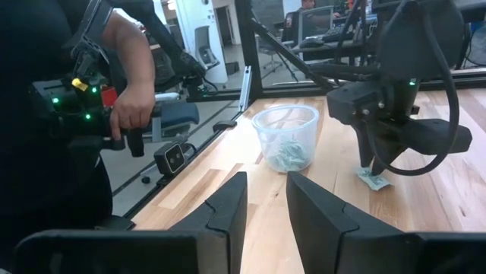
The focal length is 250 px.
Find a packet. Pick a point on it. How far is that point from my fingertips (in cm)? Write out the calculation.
Where the fingertips would meet: at (267, 180), depth ≈ 10.9 cm
Packet: at (372, 180), depth ≈ 33.9 cm
Forward = object depth - fingertip depth = 33.9 - 10.9 = 23.0 cm
Right of the fingertips ≈ 16.8 cm
Down from the fingertips ≈ 4.0 cm
Straight-line distance = sqrt(forward^2 + right^2 + down^2) = sqrt(23.0^2 + 16.8^2 + 4.0^2) = 28.8 cm
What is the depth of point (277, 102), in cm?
75.0
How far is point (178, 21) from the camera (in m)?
4.208
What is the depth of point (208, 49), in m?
4.474
